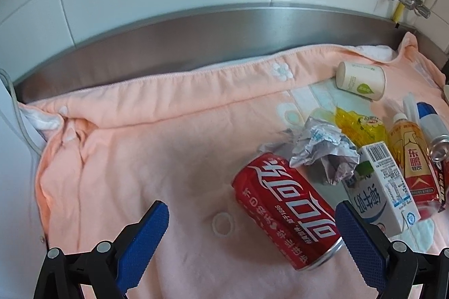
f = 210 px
The real width of the red cola can at x=284, y=206 is roughly 57 mm.
Of the two, the milk carton at x=381, y=190 and the pink towel at x=149, y=163, the one nearest the camera is the milk carton.
Looking through the camera, the red cola can at x=284, y=206 is about 164 mm away.
